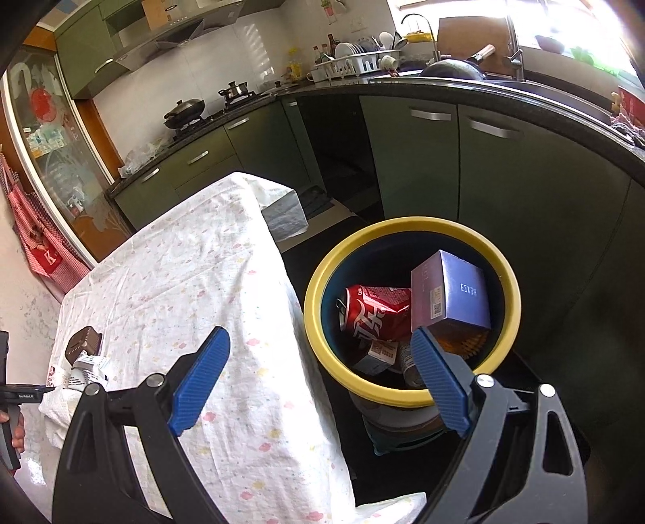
### depth of the surface at (458,232)
Round it.
28 centimetres

### how far away is the yellow-rimmed bin seen at (411,310) from the camera in this shot
Round it.
26 centimetres

### I need to know which is nearer the camera, the surface at (281,423) or the red can seen at (375,315).
The surface at (281,423)

### I need the actual distance from the red can seen at (375,315) to the yellow-rimmed bin seen at (411,310), not the on-screen one. Round it.
4 centimetres

